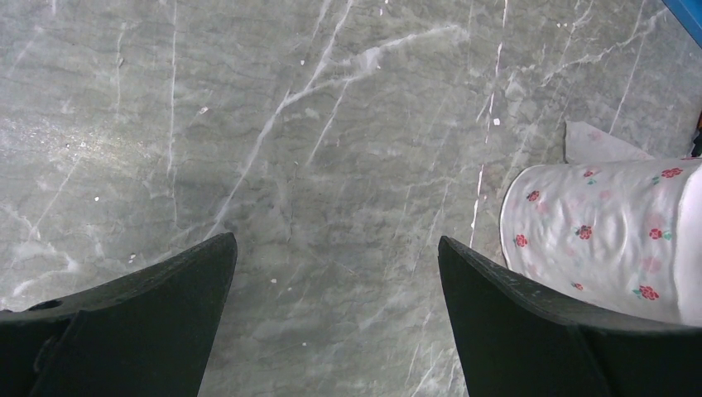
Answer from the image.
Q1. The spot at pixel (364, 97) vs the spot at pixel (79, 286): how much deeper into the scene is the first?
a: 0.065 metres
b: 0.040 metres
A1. a

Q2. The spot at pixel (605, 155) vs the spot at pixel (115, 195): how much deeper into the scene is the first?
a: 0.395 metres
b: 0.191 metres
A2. b

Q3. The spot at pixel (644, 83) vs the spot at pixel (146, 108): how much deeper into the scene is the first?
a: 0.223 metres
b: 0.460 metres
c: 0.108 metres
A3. a

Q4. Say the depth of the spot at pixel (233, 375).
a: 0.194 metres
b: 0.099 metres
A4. a

